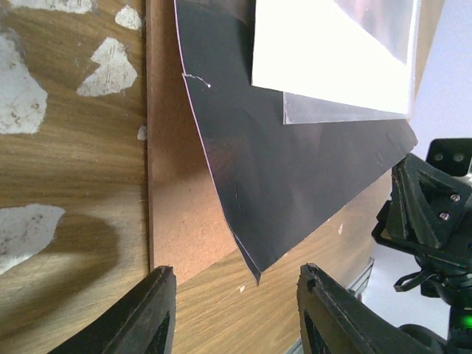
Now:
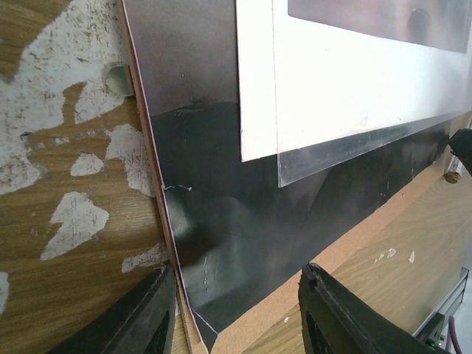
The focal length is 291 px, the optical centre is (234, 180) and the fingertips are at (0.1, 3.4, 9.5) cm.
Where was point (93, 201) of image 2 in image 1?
[127, 56]
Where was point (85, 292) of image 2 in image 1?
[105, 144]
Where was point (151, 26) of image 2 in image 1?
out of view
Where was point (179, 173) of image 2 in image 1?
[199, 65]
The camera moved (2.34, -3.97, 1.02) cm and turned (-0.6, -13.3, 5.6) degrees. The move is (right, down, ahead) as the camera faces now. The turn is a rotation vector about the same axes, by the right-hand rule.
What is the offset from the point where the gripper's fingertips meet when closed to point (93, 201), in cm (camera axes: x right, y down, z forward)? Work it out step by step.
In image 1: (127, 56)
Lens distortion: small
Without the rotation = (127, 56) rotated by (0.6, 13.3, -5.6) degrees = (188, 67)
Shift in y = 67 − 201 = -134 px
Pixels from centre = 67 − 180 = -113 px
Depth = (focal length × move down − pixels from centre × move ahead) ÷ shift = (291 × (-3.97) − (-113) × 1.02) ÷ (-134) = (-1155.27 − (-115.26)) ÷ (-134) = -1040.01 ÷ (-134) = 7.8 cm
Right of the camera = (x − centre x) × depth ÷ focal length = (93 − 234) × 7.8 ÷ 291 = -3.8 cm
Down from the camera = (y − centre y) × depth ÷ focal length = (201 − 180) × 7.8 ÷ 291 = 0.6 cm
Offset = (right, down, depth) − fingertips = (-3.8, 0.6, 7.8) − (0.1, 3.4, 9.5) = (-3.9, -2.8, -1.7) cm
Between the fingers? no
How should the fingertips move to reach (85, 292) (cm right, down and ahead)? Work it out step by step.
In image 1: (105, 144)
Lens distortion: small
Without the rotation = (105, 144) rotated by (0.6, 13.3, -5.6) degrees = (177, 152)
Shift in y = 152 − 292 = -140 px
Pixels from centre = 152 − 180 = -28 px
Depth = (focal length × move down − pixels from centre × move ahead) ÷ shift = (291 × (-3.97) − (-28) × 1.02) ÷ (-140) = (-1155.27 − (-28.56)) ÷ (-140) = -1126.71 ÷ (-140) = 8.0 cm
Right of the camera = (x − centre x) × depth ÷ focal length = (85 − 234) × 8.0 ÷ 291 = -4.1 cm
Down from the camera = (y − centre y) × depth ÷ focal length = (292 − 180) × 8.0 ÷ 291 = 3.1 cm
Offset = (right, down, depth) − fingertips = (-4.1, 3.1, 8.0) − (0.1, 3.4, 9.5) = (-4.2, -0.3, -1.5) cm
Between the fingers? maybe
